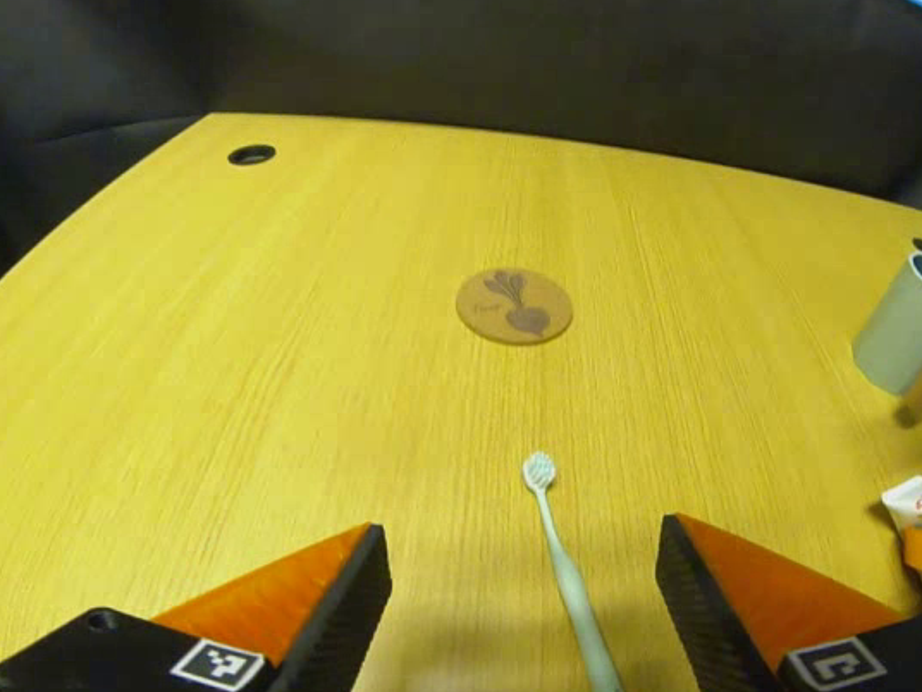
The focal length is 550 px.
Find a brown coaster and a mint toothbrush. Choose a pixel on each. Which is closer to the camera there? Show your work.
Brown coaster: at (515, 303), depth ≈ 39.8 cm
Mint toothbrush: at (573, 591), depth ≈ 22.4 cm
Depths: 22.4 < 39.8
Closer: mint toothbrush
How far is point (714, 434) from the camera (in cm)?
32.2
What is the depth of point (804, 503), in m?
0.283
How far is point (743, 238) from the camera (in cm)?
53.2
